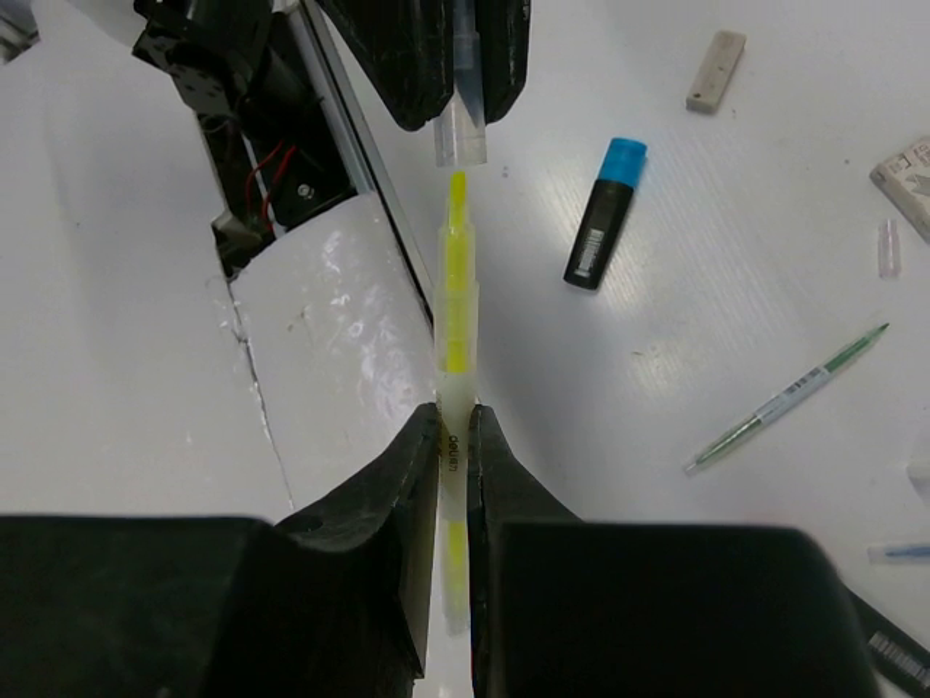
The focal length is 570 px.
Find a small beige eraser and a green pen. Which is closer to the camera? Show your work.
Small beige eraser: at (728, 44), depth ≈ 38.2 cm
Green pen: at (815, 378), depth ≈ 33.8 cm
Comparison: 33.8 < 38.2
Answer: green pen
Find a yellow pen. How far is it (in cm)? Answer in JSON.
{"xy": [457, 290], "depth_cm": 12.6}
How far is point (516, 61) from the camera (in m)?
0.106
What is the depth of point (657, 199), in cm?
38.6
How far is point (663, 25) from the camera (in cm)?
40.8
